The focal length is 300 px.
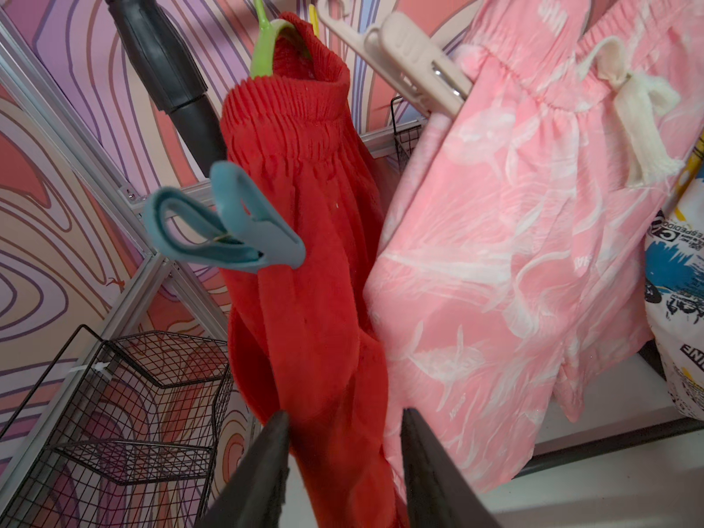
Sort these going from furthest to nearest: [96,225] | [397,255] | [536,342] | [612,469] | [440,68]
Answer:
[612,469]
[96,225]
[536,342]
[397,255]
[440,68]

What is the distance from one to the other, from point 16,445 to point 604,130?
555mm

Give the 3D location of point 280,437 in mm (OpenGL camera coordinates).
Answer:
(-20, -46, -84)

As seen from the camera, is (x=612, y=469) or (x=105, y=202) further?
(x=612, y=469)

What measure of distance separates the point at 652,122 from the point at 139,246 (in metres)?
0.622

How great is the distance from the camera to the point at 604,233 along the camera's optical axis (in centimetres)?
24.5

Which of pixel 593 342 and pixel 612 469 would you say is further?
pixel 612 469

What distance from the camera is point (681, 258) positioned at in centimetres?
30.3

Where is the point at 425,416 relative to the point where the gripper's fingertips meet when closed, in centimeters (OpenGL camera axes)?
(4.5, -3.3, -7.6)

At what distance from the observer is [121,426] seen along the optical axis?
1.262ft

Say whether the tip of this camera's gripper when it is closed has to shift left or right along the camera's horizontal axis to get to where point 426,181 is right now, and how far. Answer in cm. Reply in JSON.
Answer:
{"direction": "right", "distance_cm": 3.3}

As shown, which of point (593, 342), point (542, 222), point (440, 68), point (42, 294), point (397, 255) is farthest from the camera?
point (593, 342)

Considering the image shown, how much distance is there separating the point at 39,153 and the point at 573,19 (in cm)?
54.7

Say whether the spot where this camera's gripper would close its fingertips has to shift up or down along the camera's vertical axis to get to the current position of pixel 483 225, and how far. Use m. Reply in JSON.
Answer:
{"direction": "up", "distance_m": 0.066}

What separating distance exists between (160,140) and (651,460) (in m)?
0.873

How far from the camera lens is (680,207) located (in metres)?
0.288

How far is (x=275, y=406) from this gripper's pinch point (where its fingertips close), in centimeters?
4.1

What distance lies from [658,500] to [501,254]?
55.9cm

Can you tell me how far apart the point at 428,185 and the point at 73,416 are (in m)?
0.428

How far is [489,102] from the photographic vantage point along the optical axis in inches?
4.79

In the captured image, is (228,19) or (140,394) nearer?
(228,19)

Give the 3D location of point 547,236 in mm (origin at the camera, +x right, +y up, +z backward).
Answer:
(113, 15, -174)

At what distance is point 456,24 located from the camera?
1.311 ft

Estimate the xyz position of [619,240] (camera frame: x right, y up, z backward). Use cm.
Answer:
(23.4, 2.0, -26.5)

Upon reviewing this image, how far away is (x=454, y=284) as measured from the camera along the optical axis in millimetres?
145

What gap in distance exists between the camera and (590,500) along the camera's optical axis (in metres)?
0.452

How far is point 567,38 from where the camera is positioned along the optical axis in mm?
126
